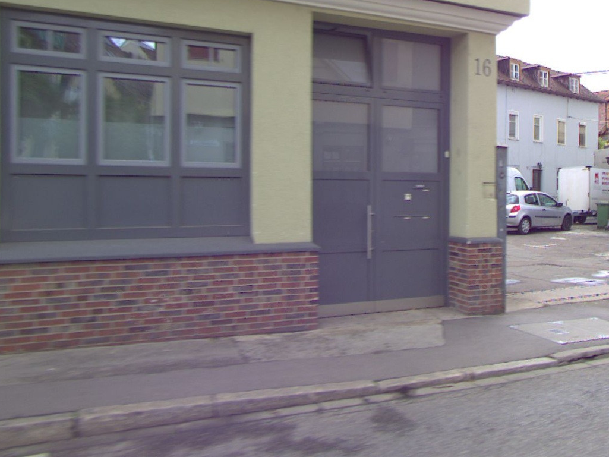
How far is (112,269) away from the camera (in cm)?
574

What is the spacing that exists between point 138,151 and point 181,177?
19.9 inches

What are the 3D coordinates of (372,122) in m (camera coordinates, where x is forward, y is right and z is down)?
(6.88, 0.81, -1.21)

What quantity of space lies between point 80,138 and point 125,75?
70 centimetres

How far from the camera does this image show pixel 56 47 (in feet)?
19.7

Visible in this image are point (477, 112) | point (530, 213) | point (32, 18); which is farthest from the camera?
point (530, 213)

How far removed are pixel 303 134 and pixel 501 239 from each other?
2823 mm

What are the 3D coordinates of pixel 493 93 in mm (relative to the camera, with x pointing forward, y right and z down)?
(6964, 2349, -1616)

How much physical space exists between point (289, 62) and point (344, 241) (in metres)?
2.04

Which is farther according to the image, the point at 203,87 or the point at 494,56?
the point at 494,56

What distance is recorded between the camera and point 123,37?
608 cm

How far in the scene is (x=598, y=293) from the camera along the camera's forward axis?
8.30 m

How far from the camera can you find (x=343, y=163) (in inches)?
269

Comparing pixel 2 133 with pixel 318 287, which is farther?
pixel 318 287

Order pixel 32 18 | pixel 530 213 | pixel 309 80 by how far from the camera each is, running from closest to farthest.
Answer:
pixel 32 18, pixel 309 80, pixel 530 213

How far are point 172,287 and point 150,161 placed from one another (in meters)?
1.20

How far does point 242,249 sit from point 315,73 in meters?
2.11

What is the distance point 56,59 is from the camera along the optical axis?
18.5ft

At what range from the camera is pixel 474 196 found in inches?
274

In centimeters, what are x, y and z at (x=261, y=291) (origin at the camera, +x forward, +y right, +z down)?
(619, -41, 62)

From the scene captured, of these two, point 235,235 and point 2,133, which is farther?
point 235,235

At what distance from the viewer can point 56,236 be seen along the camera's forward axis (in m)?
5.73

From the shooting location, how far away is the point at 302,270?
6292 millimetres
